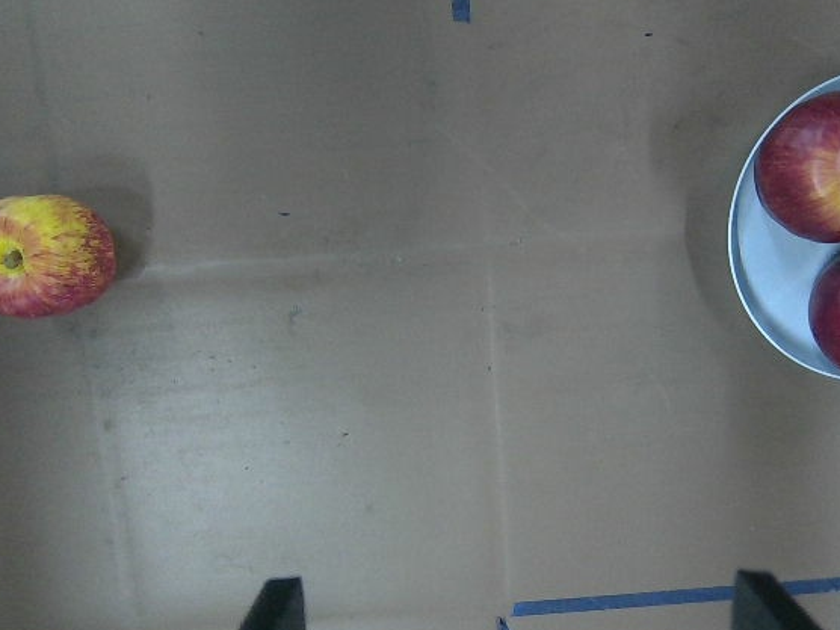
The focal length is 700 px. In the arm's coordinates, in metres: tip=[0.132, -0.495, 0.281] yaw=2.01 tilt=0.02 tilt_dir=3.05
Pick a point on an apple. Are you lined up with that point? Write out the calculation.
Apple: pixel (837, 163)
Where the gripper would land: (477, 388)
Offset right in the image ≈ 0.182 m
Offset up in the image ≈ 0.123 m
Image right, in the arm's axes = (cos(yaw), sin(yaw)) = (cos(2.01), sin(2.01)) = (-0.425, 0.905)
Image up, in the arm's axes = (-sin(yaw), cos(yaw)) = (-0.905, -0.425)
Move = offset right × image right + offset up × image up = 0.182 × (-0.425, 0.905) + 0.123 × (-0.905, -0.425) = (-0.189, 0.112) m
Goal = tip + move = (0.132, -0.495) + (-0.189, 0.112) = (-0.057, -0.383) m
Distance to move = √((-0.189)² + 0.112²) = 0.220 m
Lined up (within 0.02 m)? 0.220 ≥ 0.02, so no
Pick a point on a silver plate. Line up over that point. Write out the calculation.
Silver plate: pixel (777, 263)
Where the gripper would land: (477, 388)
Offset right in the image ≈ 0.183 m
Offset up in the image ≈ 0.074 m
Image right, in the arm's axes = (cos(yaw), sin(yaw)) = (cos(2.01), sin(2.01)) = (-0.425, 0.905)
Image up, in the arm's axes = (-sin(yaw), cos(yaw)) = (-0.905, -0.425)
Move = offset right × image right + offset up × image up = 0.183 × (-0.425, 0.905) + 0.074 × (-0.905, -0.425) = (-0.145, 0.134) m
Goal = tip + move = (0.132, -0.495) + (-0.145, 0.134) = (-0.013, -0.361) m
Distance to move = √((-0.145)² + 0.134²) = 0.197 m
Lined up already (within 0.02 m)? 0.197 ≥ 0.02, so no
